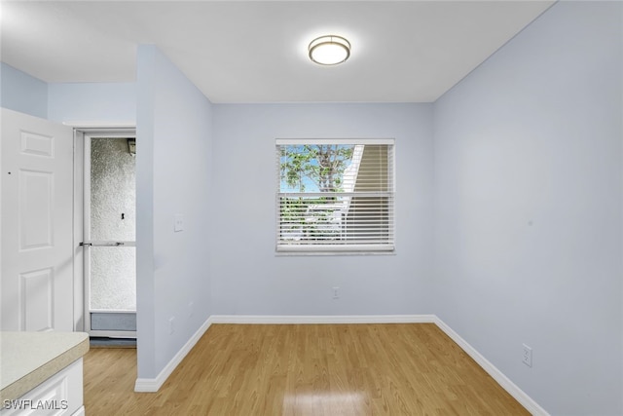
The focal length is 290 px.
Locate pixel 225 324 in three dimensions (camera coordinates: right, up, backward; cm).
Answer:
(-99, -135, -335)

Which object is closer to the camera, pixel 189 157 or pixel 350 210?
pixel 189 157

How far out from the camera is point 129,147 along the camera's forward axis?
3.02 meters

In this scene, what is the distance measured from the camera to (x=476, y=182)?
2572 millimetres

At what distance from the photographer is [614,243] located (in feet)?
4.64

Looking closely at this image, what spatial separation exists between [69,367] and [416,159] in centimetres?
340

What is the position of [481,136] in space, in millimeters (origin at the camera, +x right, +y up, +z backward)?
(1464, 613, -2504)

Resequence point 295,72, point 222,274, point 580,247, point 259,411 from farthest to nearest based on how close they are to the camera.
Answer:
point 222,274, point 295,72, point 259,411, point 580,247

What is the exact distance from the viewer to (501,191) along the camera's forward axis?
2230 millimetres

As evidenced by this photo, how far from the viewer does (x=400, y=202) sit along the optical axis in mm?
3432

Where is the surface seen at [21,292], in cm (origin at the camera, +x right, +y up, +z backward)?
(-232, -68, -233)

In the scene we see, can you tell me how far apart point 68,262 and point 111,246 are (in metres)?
0.36

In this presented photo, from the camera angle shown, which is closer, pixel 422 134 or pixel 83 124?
pixel 83 124

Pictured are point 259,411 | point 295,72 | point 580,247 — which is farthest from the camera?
point 295,72

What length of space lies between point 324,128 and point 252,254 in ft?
5.61

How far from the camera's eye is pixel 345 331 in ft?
10.4

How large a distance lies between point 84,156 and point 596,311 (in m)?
4.17

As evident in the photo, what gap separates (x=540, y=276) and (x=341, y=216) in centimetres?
200

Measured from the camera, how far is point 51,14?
1.88m

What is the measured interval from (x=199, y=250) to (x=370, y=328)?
2.05 m

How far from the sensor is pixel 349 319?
3391mm

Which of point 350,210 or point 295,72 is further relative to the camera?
point 350,210

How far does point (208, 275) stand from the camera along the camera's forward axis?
3365mm
